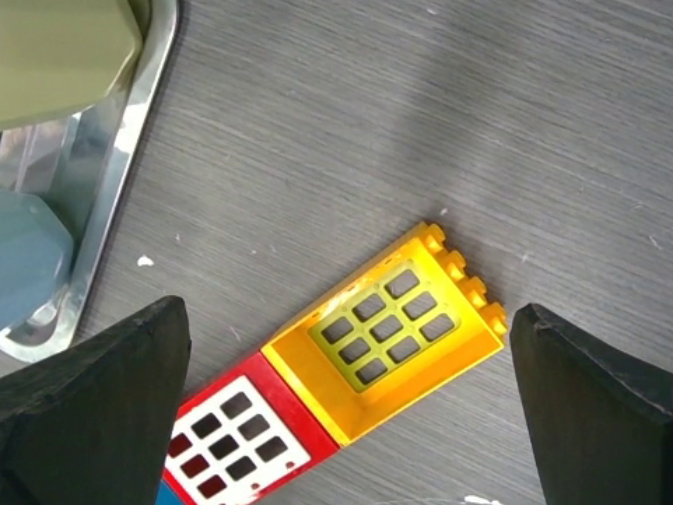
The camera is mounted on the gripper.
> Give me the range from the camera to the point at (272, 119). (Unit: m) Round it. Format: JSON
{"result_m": 0.30}
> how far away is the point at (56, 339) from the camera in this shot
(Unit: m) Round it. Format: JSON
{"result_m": 0.37}
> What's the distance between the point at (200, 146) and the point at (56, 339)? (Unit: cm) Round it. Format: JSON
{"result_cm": 16}
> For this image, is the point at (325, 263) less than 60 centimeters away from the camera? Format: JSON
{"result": true}
